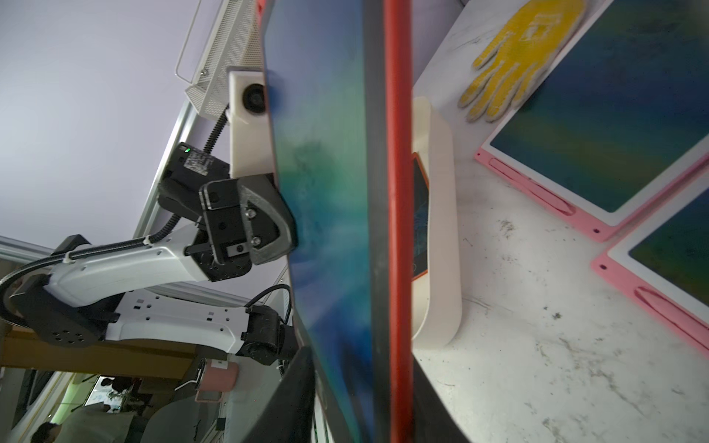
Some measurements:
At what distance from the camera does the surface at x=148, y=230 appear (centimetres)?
approx. 61.7 centimetres
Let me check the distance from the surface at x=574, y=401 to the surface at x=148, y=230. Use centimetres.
approx. 80.7 centimetres
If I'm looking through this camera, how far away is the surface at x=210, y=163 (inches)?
approx. 10.4 inches
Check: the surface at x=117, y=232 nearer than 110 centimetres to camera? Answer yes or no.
yes
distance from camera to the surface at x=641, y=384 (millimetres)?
approx. 181 millimetres
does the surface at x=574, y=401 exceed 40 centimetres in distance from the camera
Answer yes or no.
no
